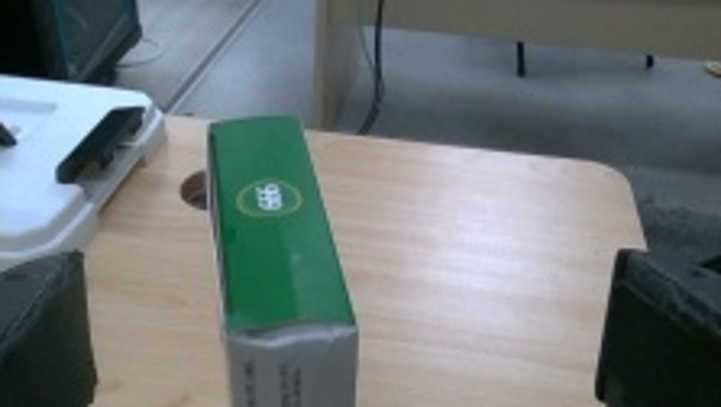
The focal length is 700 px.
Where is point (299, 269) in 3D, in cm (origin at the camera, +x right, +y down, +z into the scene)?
(-1.4, 1.4, 15.1)

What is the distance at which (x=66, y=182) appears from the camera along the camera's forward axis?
0.373m

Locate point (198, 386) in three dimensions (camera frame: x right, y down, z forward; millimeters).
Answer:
(-72, 81, 302)

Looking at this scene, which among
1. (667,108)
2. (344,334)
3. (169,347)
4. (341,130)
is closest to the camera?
(344,334)

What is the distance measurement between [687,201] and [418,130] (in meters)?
0.625

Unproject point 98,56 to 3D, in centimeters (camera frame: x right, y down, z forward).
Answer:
(-71.1, -39.8, 186.9)

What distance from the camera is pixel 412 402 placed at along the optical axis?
304mm

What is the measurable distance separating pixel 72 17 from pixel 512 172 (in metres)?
1.531

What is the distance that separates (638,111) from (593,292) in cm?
172.5

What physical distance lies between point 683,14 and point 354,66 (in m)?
0.730

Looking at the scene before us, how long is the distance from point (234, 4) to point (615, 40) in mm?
1382

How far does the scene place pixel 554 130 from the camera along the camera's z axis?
184.8cm

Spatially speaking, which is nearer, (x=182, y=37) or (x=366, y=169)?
(x=366, y=169)

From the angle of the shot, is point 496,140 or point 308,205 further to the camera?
point 496,140

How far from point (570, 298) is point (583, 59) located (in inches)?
78.38

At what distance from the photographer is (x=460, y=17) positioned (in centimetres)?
148.3

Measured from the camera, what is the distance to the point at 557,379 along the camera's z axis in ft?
1.055

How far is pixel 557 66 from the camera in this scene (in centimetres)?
216.9

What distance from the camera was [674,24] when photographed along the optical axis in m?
1.436

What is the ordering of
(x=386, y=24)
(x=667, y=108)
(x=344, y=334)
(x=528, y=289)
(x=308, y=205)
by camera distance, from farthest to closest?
(x=667, y=108) > (x=386, y=24) > (x=528, y=289) > (x=308, y=205) > (x=344, y=334)

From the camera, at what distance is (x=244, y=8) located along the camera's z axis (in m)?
2.406

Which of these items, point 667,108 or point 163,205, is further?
point 667,108

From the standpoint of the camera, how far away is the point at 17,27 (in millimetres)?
1419
